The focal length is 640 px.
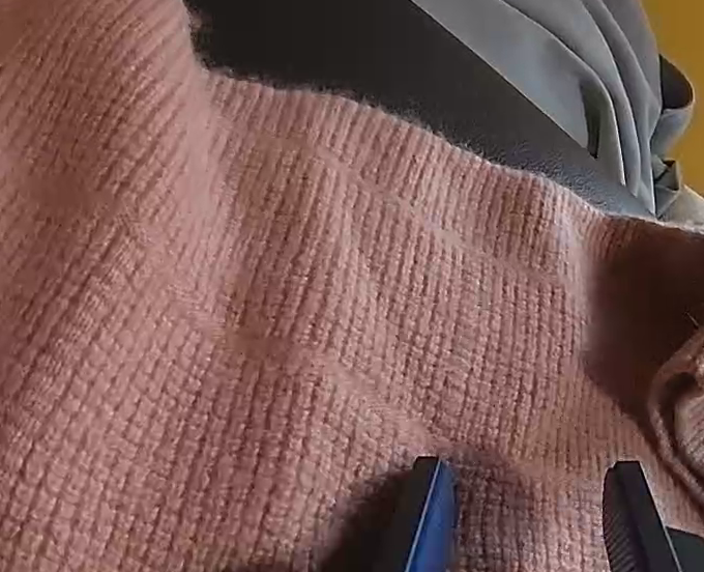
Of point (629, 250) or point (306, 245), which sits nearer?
point (306, 245)

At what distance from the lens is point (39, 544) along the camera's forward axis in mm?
79

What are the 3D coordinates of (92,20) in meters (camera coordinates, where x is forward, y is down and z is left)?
(0.116, -0.052, 0.056)

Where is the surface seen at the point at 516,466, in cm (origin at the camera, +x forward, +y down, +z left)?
(13.4, 4.0, -3.5)

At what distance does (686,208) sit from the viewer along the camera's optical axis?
2.152ft

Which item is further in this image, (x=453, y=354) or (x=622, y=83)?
(x=622, y=83)

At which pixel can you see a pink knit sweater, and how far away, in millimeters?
[127,258], 105 millimeters

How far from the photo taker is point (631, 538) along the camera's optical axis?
89 mm

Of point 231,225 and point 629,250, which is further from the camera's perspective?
point 629,250

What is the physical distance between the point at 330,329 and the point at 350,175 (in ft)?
0.144

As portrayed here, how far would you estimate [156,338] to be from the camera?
0.345ft

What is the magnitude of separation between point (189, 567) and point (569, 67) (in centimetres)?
52.7

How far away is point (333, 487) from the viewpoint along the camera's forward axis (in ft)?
0.355

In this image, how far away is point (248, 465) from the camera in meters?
0.104

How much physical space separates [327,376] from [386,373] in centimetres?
1.6

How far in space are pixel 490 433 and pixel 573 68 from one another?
0.467 metres

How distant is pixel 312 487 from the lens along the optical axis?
0.106 meters

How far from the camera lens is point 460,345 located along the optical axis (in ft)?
0.480
